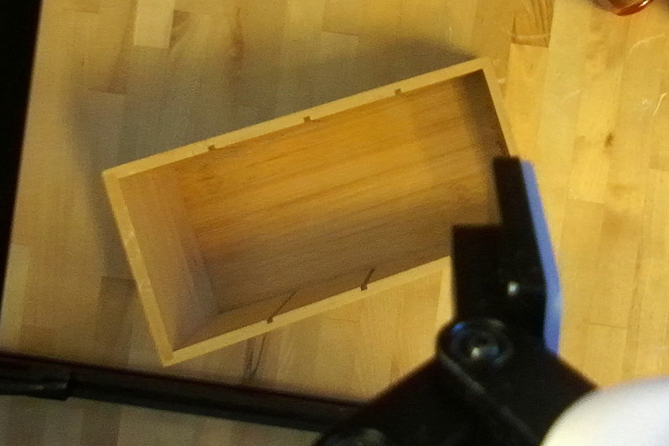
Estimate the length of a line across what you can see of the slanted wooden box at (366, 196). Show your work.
True size: about 27.0 cm
Endpoints: (131, 269), (509, 152)
Size in the image = sqrt((509 - 131)^2 + (269 - 152)^2) = 396 px
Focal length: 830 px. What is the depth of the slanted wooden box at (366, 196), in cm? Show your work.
Distance = focal length * true size / size in the image = 830 * 27.0 / 396 = 56.6 cm
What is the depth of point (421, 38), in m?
0.619
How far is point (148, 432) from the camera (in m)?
0.623
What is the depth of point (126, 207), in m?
0.508
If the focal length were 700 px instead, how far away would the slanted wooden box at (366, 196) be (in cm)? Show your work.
Distance = focal length * true size / size in the image = 700 * 27.0 / 396 = 47.7 cm
